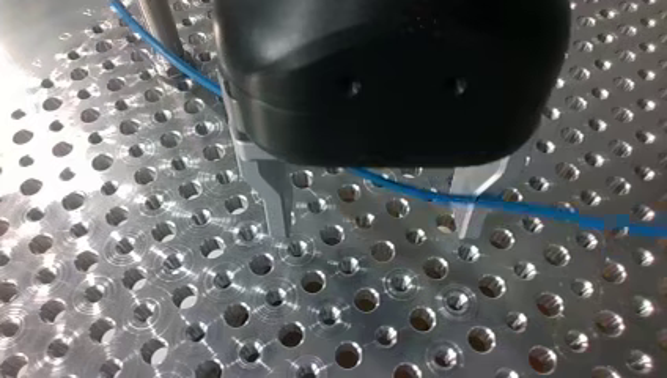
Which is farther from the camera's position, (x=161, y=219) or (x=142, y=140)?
(x=142, y=140)

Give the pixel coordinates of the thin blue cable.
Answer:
(552, 213)

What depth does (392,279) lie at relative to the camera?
0.566ft

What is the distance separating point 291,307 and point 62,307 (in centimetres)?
8.0

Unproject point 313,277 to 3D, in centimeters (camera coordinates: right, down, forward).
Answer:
(-0.9, 2.7, 17.6)

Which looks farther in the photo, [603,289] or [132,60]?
[132,60]

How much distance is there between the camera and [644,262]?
17.6 centimetres

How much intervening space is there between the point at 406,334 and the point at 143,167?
0.124 meters

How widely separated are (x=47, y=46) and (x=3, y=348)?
0.151 meters

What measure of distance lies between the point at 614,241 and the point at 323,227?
0.110 meters

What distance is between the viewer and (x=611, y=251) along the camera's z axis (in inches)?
7.03

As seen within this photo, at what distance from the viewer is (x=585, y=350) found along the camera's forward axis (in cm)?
15.9

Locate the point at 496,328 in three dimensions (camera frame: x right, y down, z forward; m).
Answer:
(0.054, 0.042, 0.163)

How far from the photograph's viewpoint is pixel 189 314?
0.165 m

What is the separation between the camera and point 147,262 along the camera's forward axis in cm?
17.6

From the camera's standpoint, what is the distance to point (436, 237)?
0.594ft

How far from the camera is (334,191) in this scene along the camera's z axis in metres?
0.192

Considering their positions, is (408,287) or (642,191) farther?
(642,191)
